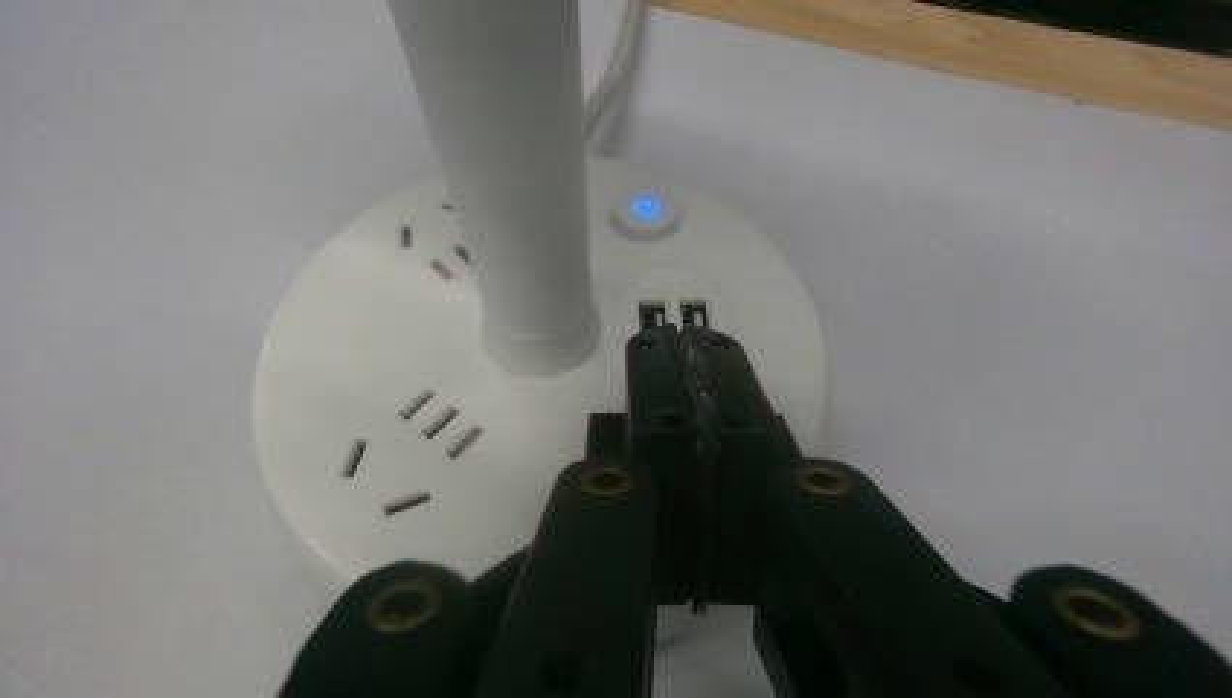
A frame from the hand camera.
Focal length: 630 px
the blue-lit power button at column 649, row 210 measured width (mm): 15
